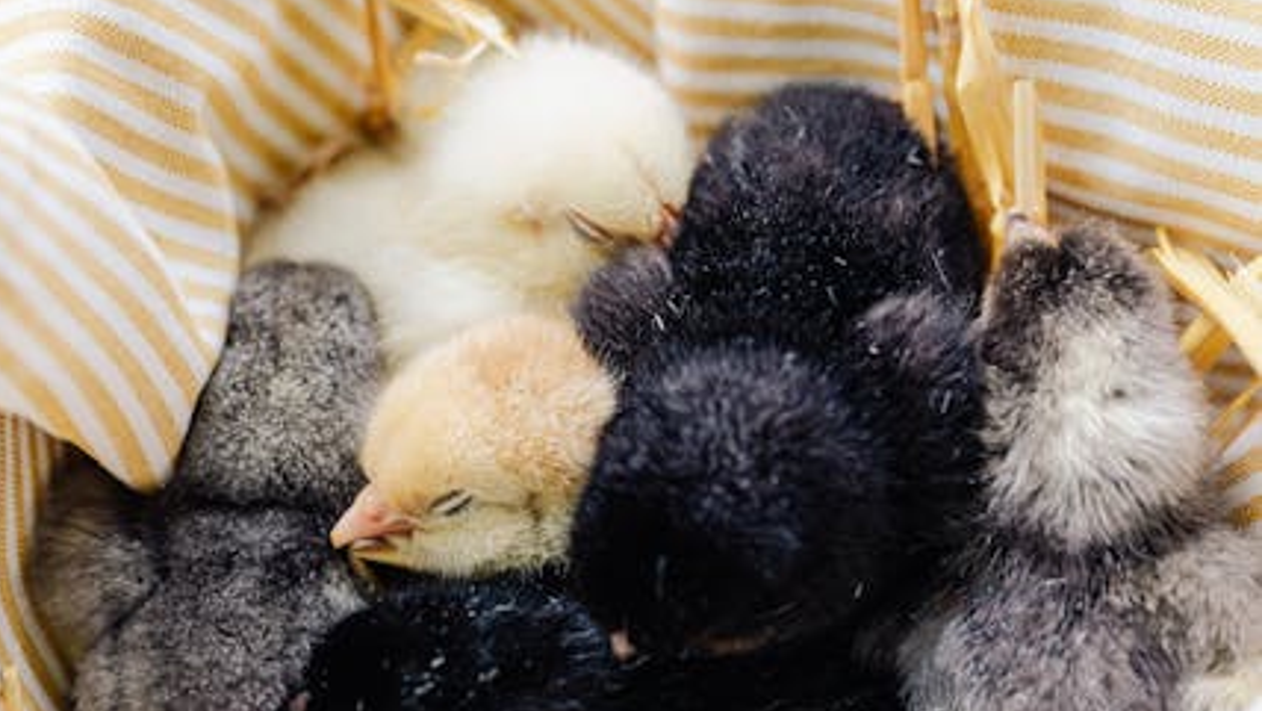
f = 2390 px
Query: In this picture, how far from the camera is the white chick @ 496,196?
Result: The white chick @ 496,196 sits about 32.5 centimetres away.
